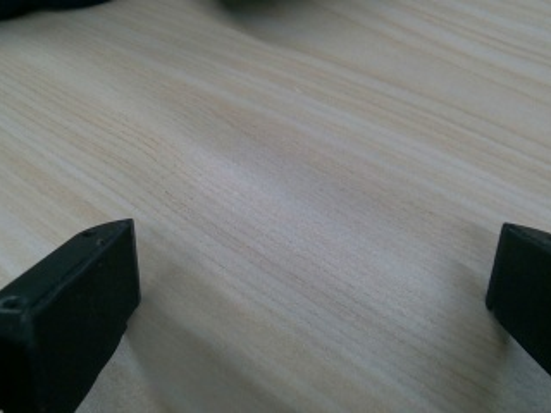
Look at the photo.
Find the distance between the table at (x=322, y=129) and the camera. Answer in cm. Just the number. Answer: 12.6
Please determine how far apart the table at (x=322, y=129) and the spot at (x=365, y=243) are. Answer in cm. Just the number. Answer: 4.2
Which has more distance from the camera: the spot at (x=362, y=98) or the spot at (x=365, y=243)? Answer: spot at (x=362, y=98)
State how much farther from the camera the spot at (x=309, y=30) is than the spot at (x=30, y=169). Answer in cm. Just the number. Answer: 2.8
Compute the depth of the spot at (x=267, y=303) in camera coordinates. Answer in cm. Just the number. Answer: 10.1
